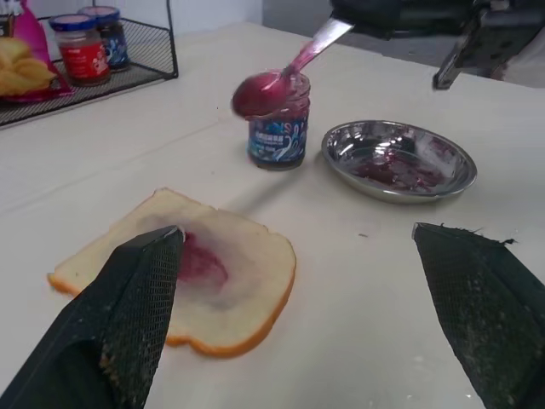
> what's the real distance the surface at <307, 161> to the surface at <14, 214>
Approx. 10.2 in.
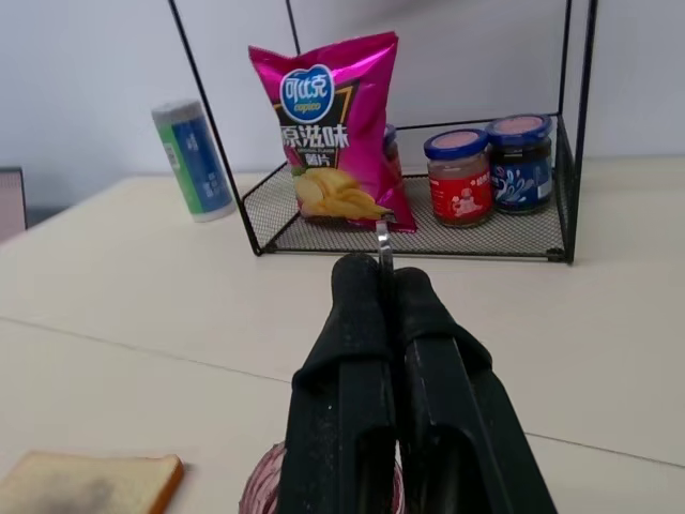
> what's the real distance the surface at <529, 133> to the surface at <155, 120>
Approx. 16.3 in.
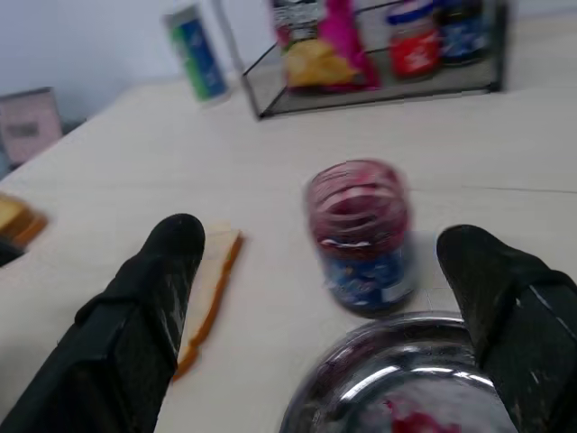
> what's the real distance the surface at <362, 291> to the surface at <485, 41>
Approx. 15.4 in.
